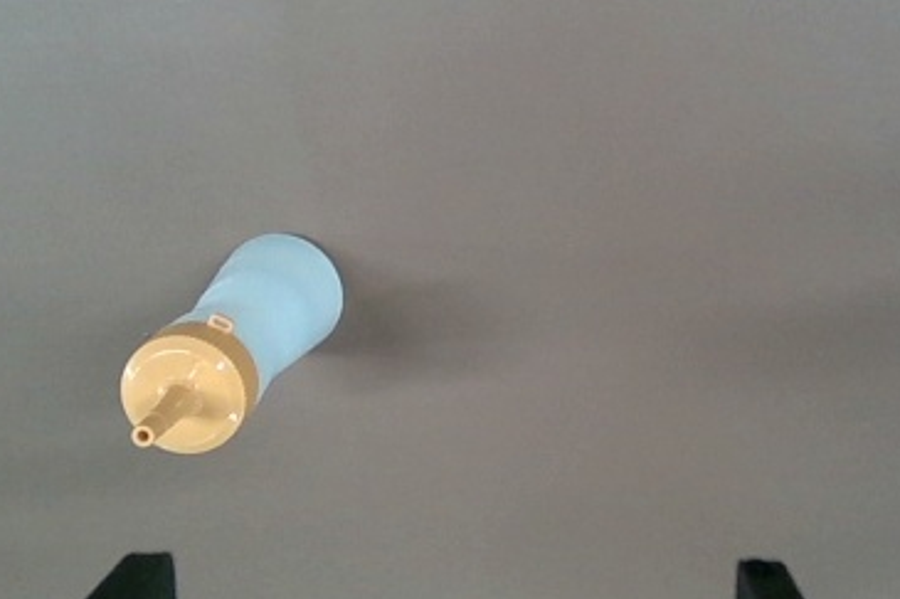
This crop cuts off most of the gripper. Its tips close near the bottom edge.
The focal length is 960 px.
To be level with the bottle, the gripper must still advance 297 mm.
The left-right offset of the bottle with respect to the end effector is 110 mm left.
